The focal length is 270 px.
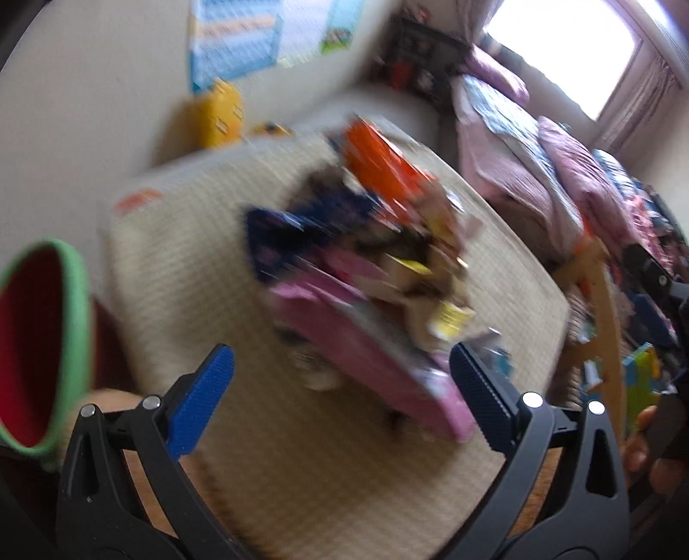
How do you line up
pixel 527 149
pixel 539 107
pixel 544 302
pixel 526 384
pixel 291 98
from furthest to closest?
pixel 539 107, pixel 291 98, pixel 527 149, pixel 544 302, pixel 526 384

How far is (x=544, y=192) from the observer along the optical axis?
1.421ft

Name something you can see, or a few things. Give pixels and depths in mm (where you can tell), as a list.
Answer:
- pink wrapper (370,366): 155 mm
- green-rimmed bin (76,345)
- table (181,276): 214 mm
- orange wrapper (379,160): 227 mm
- dark blue wrapper (284,228): 201 mm

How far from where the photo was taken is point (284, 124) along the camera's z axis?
108.2 centimetres

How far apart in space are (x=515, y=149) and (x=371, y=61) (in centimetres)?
188.1

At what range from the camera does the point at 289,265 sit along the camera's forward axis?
20.7cm

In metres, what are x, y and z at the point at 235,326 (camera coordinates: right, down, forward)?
(-0.090, 0.046, 0.207)

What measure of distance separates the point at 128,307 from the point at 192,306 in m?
0.064

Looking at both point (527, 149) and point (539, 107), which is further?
point (539, 107)

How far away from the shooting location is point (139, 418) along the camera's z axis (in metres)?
0.052

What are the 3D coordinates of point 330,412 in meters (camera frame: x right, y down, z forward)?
(-0.010, 0.113, 0.191)

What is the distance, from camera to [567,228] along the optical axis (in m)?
0.422

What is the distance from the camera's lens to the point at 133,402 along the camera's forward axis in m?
0.128

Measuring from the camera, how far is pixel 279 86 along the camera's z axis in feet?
2.763

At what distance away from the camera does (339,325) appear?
161 mm

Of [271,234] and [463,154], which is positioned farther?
[463,154]

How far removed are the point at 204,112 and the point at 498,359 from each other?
74.8 centimetres

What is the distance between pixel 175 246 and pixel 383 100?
2002 millimetres
